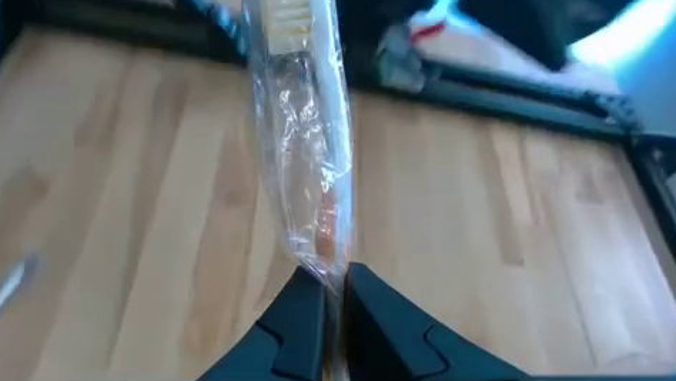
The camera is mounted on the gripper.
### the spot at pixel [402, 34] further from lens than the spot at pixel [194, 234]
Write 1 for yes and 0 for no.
1

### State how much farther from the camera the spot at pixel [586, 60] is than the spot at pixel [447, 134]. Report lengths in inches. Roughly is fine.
About 6 inches.

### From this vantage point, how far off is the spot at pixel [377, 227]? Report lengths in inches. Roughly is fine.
About 17 inches.

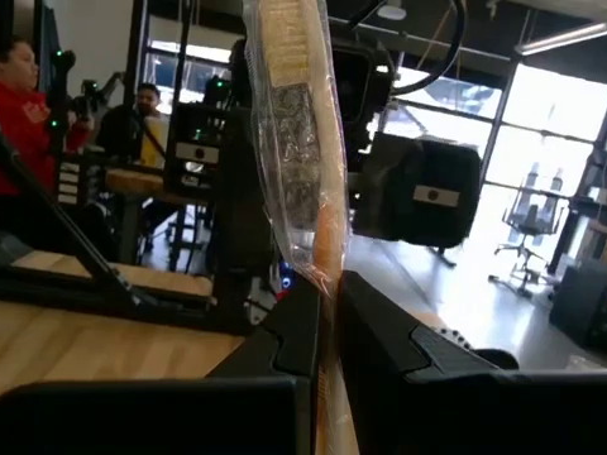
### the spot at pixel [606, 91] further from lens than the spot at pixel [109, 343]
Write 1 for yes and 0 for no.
1

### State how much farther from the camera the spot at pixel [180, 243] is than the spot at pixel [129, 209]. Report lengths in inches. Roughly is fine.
About 48 inches.

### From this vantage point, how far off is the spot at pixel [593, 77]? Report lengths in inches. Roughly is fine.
About 162 inches.

